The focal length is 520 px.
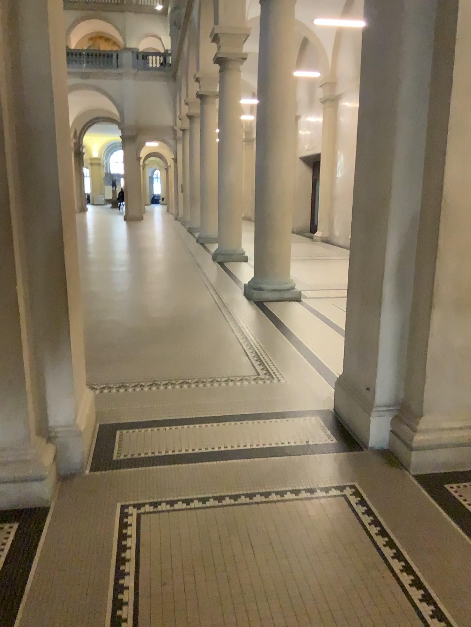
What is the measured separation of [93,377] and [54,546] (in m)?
2.06

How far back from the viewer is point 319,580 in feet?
6.82

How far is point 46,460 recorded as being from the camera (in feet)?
8.65

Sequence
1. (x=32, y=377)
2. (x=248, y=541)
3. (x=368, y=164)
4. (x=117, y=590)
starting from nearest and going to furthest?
(x=117, y=590) < (x=248, y=541) < (x=32, y=377) < (x=368, y=164)

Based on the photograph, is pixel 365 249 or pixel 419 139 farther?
pixel 365 249

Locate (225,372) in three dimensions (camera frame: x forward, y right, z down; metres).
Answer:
(4.38, -0.07, 0.55)

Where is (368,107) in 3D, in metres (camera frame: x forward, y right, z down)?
(3.10, 0.79, -1.18)

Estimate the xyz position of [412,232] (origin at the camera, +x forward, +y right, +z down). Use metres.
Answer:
(2.85, 0.97, -0.40)

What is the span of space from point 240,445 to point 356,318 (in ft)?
3.60

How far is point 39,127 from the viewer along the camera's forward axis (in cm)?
247

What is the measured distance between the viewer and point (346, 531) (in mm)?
2367

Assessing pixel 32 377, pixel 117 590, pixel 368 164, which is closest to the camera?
pixel 117 590

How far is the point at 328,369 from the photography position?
447 centimetres

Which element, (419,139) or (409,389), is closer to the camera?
(419,139)

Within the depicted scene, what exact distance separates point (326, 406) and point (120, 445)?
1492mm

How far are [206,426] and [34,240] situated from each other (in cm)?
164

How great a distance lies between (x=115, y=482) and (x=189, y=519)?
537 mm

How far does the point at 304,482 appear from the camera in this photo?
2.78 m

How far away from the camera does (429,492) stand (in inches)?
106

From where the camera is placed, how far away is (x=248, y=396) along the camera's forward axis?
12.9 ft

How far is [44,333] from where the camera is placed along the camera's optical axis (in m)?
2.65

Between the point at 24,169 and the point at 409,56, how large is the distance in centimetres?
201

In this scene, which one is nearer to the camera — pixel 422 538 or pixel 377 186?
pixel 422 538
